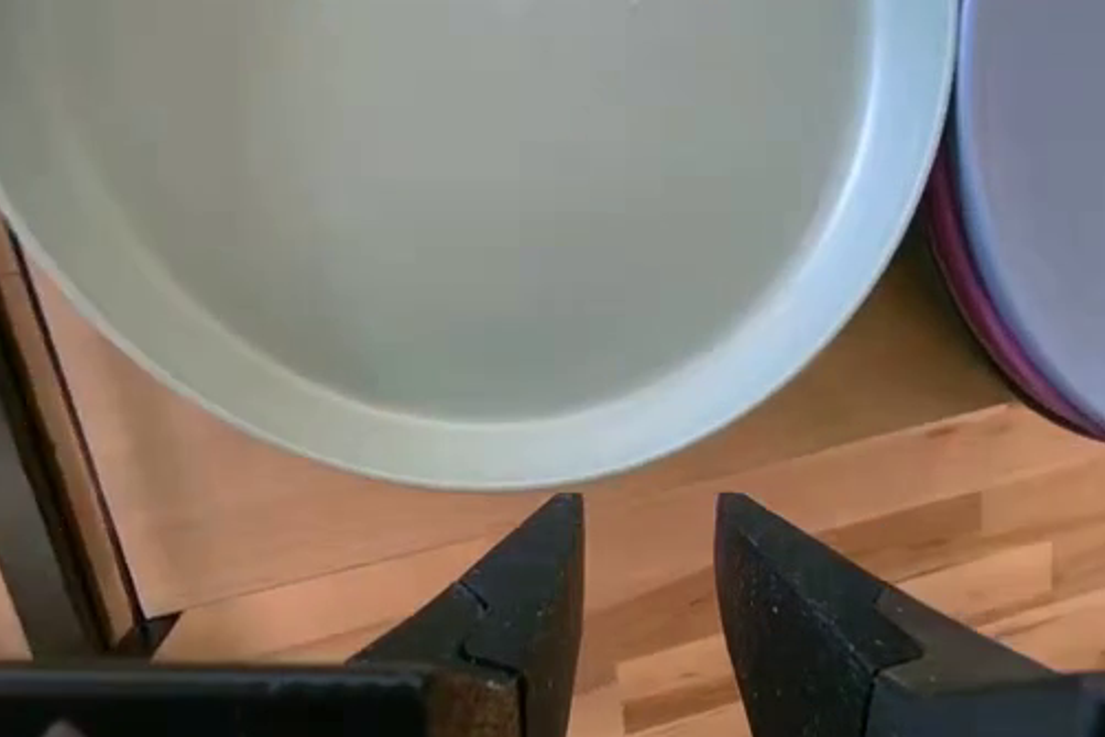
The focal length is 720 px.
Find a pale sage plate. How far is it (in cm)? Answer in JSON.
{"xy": [439, 201], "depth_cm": 16.2}
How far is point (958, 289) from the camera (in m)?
0.172
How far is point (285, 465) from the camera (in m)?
0.178
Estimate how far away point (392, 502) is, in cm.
18.6
